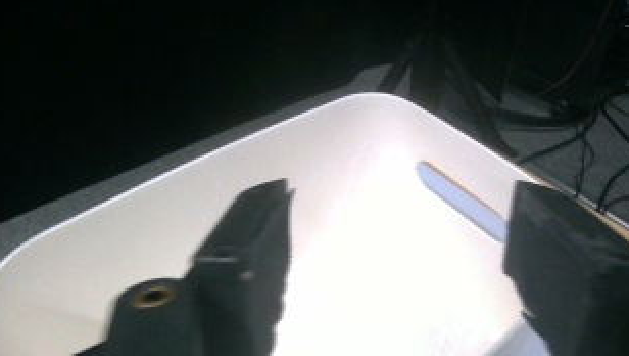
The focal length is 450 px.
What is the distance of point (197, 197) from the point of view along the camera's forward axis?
28.2cm

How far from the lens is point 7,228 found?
124.4 centimetres

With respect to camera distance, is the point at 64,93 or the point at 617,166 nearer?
the point at 64,93

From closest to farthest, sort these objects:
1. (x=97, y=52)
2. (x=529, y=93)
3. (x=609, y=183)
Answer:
1. (x=97, y=52)
2. (x=609, y=183)
3. (x=529, y=93)

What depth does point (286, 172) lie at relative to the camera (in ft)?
1.032

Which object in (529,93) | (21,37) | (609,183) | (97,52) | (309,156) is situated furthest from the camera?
(529,93)

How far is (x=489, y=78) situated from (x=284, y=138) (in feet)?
4.426

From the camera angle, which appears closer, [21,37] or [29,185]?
[21,37]

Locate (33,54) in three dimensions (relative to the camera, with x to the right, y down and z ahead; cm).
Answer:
(-58.3, -25.7, 98.8)

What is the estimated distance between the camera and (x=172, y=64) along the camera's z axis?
1.147m

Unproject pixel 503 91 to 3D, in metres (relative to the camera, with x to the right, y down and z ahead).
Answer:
(0.640, -0.294, 1.457)

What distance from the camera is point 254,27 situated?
3.966ft

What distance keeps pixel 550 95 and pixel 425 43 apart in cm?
43.5

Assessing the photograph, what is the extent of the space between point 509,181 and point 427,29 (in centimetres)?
126.4

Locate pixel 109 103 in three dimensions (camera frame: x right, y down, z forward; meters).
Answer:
(-0.489, -0.178, 1.117)

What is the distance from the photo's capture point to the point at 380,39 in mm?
1454

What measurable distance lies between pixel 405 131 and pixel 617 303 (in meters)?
0.254

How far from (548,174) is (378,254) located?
3.858 ft

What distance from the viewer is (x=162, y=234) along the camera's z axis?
0.281 m

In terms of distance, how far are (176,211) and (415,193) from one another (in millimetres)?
168

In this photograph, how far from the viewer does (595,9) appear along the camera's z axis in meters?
1.145

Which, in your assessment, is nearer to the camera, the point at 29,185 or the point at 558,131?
the point at 29,185

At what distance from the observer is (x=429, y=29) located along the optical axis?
54.87 inches
